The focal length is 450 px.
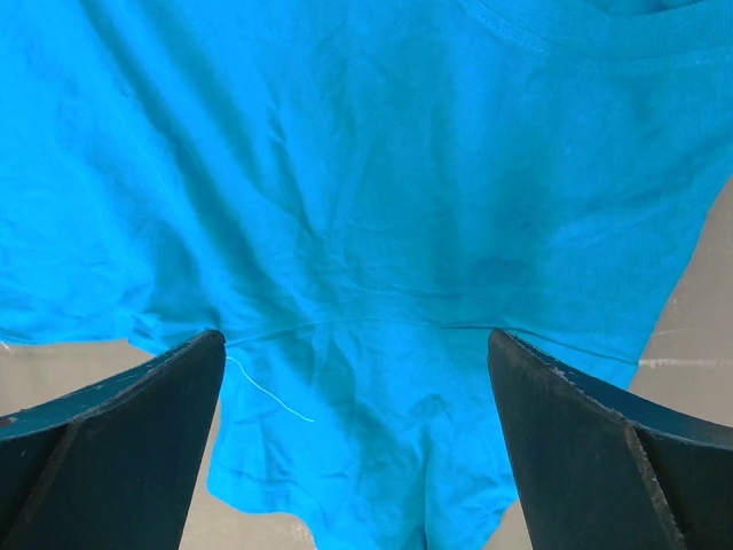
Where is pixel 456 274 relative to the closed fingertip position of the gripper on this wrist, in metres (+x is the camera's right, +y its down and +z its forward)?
(0.042, -0.022, 0.041)

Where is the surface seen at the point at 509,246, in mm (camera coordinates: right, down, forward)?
(58, -13, 181)

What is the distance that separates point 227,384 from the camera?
229mm

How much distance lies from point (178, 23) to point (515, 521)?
0.279 metres

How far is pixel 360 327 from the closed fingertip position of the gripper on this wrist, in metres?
0.057

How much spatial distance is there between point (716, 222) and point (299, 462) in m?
0.209

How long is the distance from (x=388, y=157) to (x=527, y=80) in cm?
5.9

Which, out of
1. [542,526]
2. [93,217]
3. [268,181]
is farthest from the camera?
[93,217]

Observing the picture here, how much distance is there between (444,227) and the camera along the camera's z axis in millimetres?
187

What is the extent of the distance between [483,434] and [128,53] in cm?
24.2

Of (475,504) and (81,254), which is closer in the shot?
(475,504)

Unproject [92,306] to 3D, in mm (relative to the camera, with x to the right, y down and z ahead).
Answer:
(-154, 16, 249)

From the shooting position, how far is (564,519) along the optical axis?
0.094 meters

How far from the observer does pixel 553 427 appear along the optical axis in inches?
3.92

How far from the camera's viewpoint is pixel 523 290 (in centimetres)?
18.4

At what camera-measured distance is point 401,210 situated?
19.0 centimetres

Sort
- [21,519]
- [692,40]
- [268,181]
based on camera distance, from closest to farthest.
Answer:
[21,519] → [692,40] → [268,181]

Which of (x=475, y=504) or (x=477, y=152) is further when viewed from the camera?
(x=475, y=504)

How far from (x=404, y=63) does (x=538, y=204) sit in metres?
0.076

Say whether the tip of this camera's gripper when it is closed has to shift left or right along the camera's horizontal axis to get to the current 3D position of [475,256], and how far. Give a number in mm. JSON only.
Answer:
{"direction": "right", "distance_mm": 49}

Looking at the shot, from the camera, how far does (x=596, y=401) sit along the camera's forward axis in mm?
88

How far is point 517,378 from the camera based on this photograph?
0.401 feet

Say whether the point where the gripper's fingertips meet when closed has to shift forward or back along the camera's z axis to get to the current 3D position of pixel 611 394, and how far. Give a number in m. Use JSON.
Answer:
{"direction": "back", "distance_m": 0.057}

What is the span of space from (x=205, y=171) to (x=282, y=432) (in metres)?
0.132

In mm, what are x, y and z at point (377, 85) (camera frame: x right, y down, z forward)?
(4, -78, 181)

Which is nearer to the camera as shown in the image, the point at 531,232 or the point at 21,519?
the point at 21,519

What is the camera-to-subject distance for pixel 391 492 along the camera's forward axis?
21.6 centimetres
